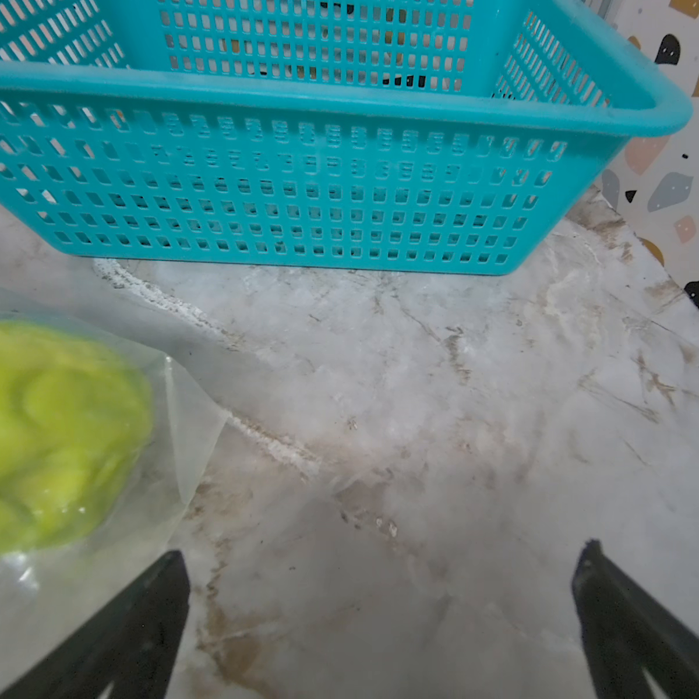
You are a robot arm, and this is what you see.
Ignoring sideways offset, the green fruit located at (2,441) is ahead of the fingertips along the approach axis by 1.7 cm.
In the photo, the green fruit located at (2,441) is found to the left of the gripper.
